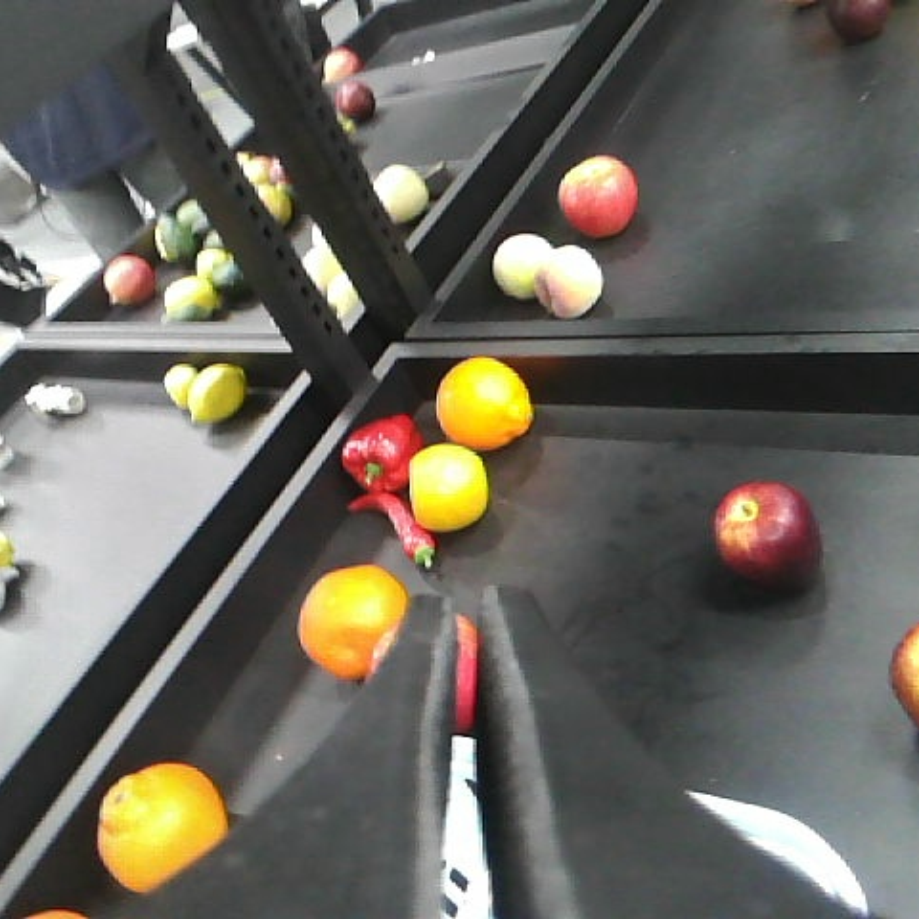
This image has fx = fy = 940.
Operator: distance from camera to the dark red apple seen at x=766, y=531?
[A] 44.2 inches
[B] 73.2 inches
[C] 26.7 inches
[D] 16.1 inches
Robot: [C]
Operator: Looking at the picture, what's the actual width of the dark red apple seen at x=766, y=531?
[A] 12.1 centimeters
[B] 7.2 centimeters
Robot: [B]
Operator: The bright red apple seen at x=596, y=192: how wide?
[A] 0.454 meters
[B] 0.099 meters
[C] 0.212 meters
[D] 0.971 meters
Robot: [B]
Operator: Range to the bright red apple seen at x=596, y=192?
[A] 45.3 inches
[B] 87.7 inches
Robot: [A]
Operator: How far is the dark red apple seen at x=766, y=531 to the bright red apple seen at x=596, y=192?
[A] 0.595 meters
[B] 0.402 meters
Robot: [A]
